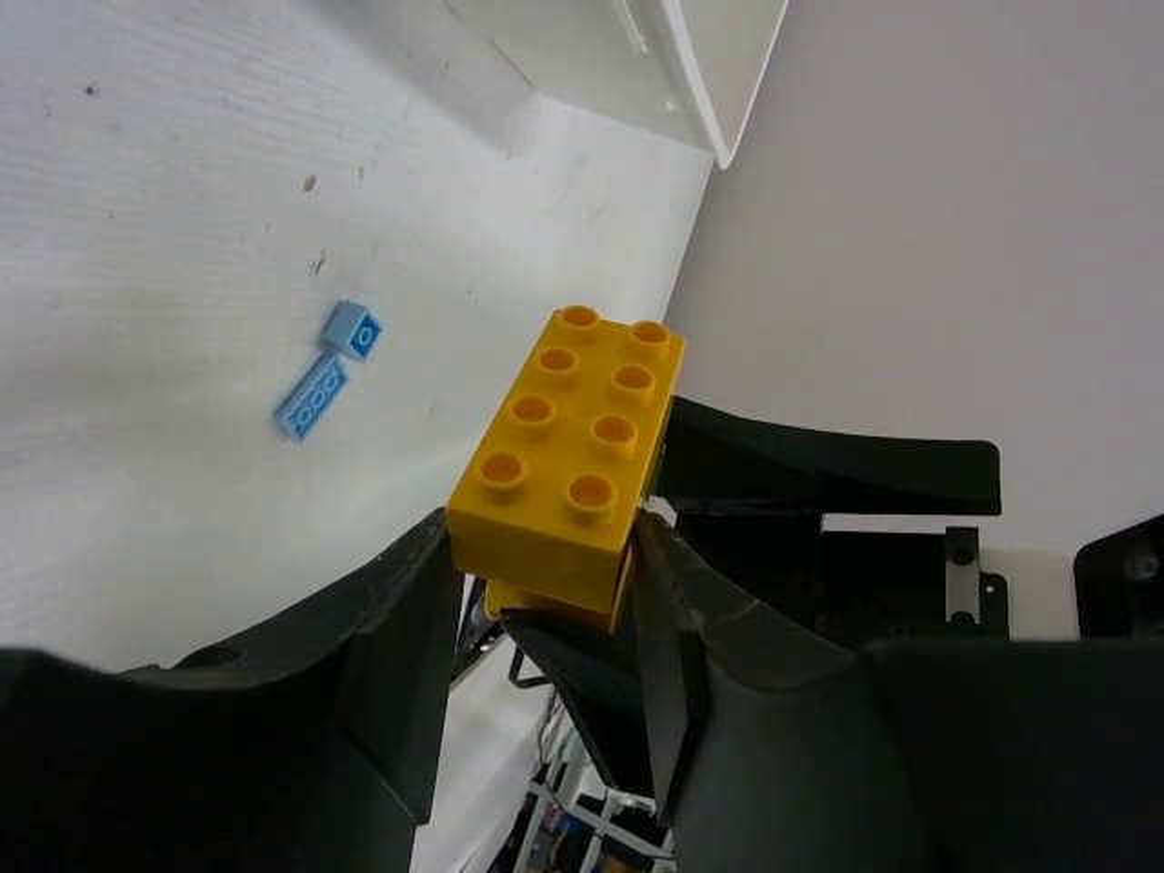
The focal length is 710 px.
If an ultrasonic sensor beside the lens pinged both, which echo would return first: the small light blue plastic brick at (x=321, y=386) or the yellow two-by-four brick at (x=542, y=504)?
The yellow two-by-four brick.
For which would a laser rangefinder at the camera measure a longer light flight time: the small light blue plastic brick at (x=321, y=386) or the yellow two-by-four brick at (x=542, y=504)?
The small light blue plastic brick.
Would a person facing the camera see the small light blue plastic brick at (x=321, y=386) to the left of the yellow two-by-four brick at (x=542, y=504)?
No.
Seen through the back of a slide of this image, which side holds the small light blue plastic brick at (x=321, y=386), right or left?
Right.
